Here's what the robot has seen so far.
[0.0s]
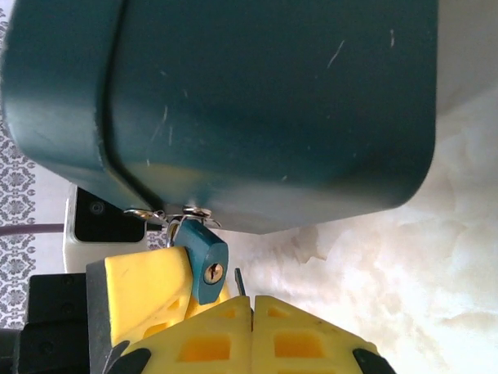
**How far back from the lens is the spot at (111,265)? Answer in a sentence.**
The distance from the camera to the spot at (111,265) comes out to 0.125 metres.

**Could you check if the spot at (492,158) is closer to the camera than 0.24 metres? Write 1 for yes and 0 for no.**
1

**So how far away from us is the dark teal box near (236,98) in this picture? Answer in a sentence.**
The dark teal box near (236,98) is at a depth of 0.056 metres.

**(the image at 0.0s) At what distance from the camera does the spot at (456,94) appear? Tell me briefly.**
The depth of the spot at (456,94) is 0.114 metres.

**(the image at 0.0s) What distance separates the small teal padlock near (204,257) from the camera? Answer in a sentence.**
From where the picture was taken, the small teal padlock near (204,257) is about 0.113 metres away.

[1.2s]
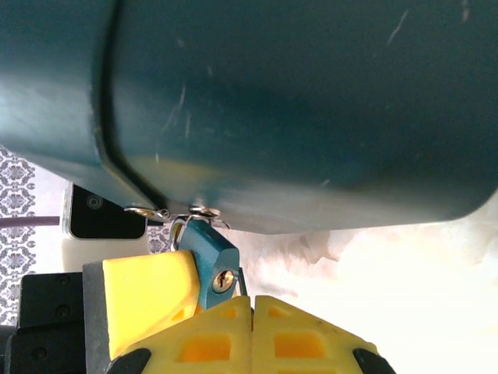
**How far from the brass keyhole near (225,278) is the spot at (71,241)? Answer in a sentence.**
The real-world distance between the spot at (71,241) and the brass keyhole near (225,278) is approximately 0.110 metres.

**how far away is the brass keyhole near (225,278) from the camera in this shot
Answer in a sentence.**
From the lens, the brass keyhole near (225,278) is about 0.106 metres away.

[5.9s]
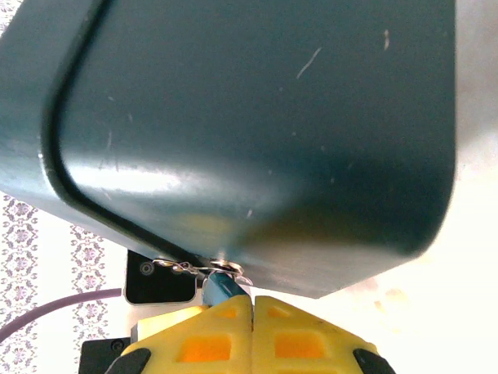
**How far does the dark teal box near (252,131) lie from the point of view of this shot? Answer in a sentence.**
The distance between the lens and the dark teal box near (252,131) is 0.047 metres.

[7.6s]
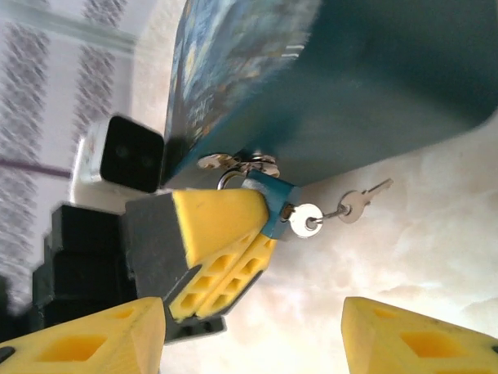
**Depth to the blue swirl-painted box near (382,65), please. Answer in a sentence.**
From where the picture was taken, the blue swirl-painted box near (382,65) is about 0.081 metres away.

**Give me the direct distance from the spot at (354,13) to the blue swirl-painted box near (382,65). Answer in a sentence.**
The spot at (354,13) and the blue swirl-painted box near (382,65) are 0.015 metres apart.

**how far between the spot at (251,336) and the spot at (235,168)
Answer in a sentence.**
From the spot at (251,336) to the spot at (235,168) it is 0.171 metres.

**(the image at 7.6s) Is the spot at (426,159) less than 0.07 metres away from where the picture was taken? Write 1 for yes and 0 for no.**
0

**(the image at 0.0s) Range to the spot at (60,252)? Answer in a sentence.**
The camera is separated from the spot at (60,252) by 0.668 metres.

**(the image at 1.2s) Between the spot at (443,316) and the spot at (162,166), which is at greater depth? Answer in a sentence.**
Between the spot at (443,316) and the spot at (162,166), the greater distance from the camera belongs to the spot at (443,316).

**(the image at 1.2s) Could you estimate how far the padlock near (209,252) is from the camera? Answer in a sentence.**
Looking through the camera, the padlock near (209,252) is about 0.105 metres away.

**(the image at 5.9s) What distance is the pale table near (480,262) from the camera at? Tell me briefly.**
The depth of the pale table near (480,262) is 0.129 metres.

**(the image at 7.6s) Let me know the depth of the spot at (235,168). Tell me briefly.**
The depth at the spot at (235,168) is 0.146 metres.

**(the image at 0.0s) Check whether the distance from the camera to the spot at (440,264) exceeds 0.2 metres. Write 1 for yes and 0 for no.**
0

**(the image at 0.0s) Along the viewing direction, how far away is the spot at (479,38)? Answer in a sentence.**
Seen from the camera, the spot at (479,38) lies at a depth of 0.106 metres.

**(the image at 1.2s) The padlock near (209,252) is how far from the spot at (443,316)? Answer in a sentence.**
The estimated distance from the padlock near (209,252) to the spot at (443,316) is 0.096 metres.

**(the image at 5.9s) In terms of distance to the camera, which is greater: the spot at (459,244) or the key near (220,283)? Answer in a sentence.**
Ranking the spot at (459,244) and the key near (220,283) by depth, the farther comes out as the spot at (459,244).

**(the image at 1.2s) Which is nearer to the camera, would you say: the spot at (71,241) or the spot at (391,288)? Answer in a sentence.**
In the depth comparison of the spot at (71,241) and the spot at (391,288), the closer one is the spot at (391,288).

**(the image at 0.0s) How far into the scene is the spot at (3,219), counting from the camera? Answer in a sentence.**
The range from the camera to the spot at (3,219) is 0.647 metres.

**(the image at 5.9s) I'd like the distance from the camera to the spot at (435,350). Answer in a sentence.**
The spot at (435,350) has a depth from the camera of 0.160 metres.

